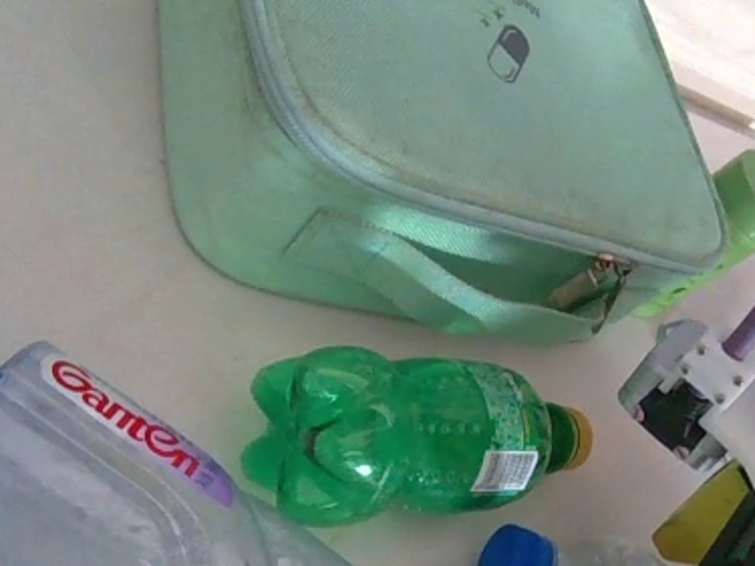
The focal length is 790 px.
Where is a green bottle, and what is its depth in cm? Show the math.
Location: (373, 434)
Edges: (407, 362), (423, 510)
Span in pixels = √((423 - 407)² + (510 - 362)²) = 149 px
True span ≈ 5.3 cm
Depth = focal length × true span / span in pixels = 790 × 5.3 / 149 = 28.1 cm
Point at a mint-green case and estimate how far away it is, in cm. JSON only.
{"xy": [427, 123], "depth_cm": 29.4}
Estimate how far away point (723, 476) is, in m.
0.336
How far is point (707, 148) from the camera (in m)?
0.654
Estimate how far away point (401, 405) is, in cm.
26.9
